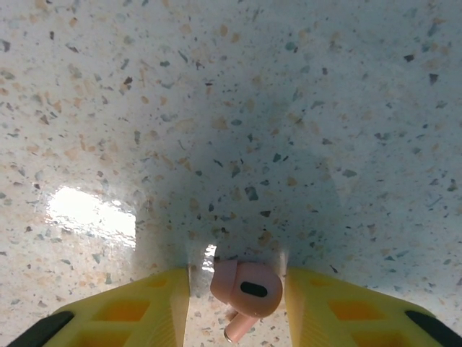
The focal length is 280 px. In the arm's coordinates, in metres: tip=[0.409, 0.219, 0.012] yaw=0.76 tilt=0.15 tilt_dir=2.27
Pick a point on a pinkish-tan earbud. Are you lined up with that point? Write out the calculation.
Pinkish-tan earbud: at (247, 285)
Spot straight below the gripper: (236, 281)
Gap right in the image ≈ 0.004 m
Gap up in the image ≈ 0.006 m
Image right, in the arm's axes = (cos(yaw), sin(yaw)) = (cos(0.76), sin(0.76)) = (0.725, 0.689)
Image up, in the arm's axes = (-sin(yaw), cos(yaw)) = (-0.689, 0.725)
Move = gap right × image right + gap up × image up = 0.004 × (0.725, 0.689) + 0.006 × (-0.689, 0.725) = (-0.001, 0.007) m
Target = tip + move = (0.409, 0.219) + (-0.001, 0.007) = (0.408, 0.226) m
Length of the move = √((-0.001)² + 0.007²) = 0.007 m
Lined up (within 0.02 m)? 0.007 < 0.02, so yes
